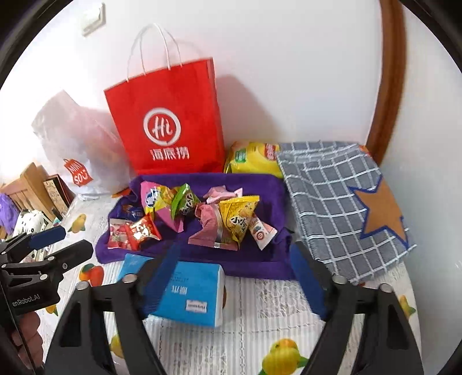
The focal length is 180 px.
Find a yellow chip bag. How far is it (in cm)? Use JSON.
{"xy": [236, 211], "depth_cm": 27.3}
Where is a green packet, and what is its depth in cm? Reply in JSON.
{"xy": [185, 202], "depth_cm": 30.9}
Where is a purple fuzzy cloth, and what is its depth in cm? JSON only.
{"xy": [270, 262], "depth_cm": 24.4}
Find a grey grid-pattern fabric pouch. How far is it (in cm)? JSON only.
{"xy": [324, 175], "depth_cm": 36.6}
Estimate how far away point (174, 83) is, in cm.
25.2
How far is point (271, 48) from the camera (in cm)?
29.5
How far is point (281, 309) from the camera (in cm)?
22.0
